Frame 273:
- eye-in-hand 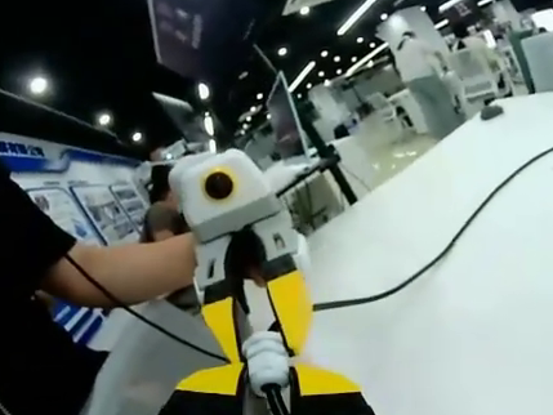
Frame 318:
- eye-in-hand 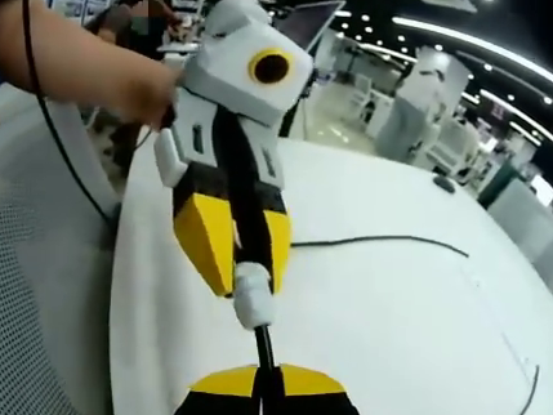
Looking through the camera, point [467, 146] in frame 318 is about 2.47 metres away.
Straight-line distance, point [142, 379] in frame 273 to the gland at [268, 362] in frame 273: 0.21 metres.
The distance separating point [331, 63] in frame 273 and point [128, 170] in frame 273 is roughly 4.72 metres.
